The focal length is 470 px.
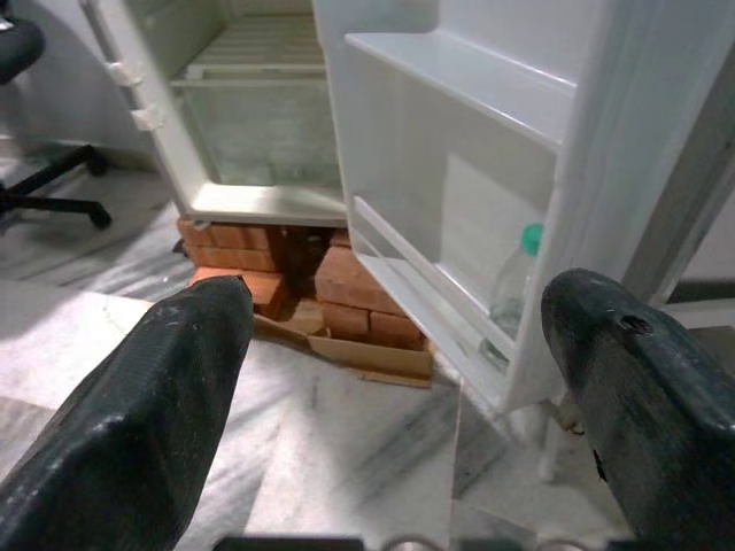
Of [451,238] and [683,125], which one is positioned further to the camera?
[451,238]

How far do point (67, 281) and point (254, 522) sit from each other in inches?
31.45

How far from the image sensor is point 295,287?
3.423ft

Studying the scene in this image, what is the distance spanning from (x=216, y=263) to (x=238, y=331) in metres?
0.992

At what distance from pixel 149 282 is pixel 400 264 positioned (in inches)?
29.81

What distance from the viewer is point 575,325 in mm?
88

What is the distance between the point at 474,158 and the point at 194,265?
883mm

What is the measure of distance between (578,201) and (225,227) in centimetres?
78.6

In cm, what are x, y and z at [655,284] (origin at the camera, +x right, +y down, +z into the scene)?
(21.8, 0.7, 35.7)

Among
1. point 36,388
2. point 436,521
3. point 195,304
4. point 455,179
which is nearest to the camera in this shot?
point 195,304

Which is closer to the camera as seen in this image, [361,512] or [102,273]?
[361,512]

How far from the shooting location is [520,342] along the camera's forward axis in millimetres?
399

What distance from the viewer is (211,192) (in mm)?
955

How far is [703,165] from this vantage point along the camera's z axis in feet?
0.938

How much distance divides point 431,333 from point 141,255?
914 mm

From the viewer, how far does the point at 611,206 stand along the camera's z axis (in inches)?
12.19

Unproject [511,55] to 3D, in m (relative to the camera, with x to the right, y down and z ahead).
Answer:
(0.107, -0.167, 0.354)

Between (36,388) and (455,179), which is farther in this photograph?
(36,388)

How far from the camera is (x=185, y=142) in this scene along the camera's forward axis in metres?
0.892

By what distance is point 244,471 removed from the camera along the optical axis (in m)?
0.798

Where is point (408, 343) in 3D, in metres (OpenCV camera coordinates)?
(0.068, 0.129, 0.869)

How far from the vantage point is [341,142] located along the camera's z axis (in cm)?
56.5

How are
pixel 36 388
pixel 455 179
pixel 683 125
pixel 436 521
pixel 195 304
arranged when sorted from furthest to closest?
pixel 36 388
pixel 436 521
pixel 455 179
pixel 683 125
pixel 195 304
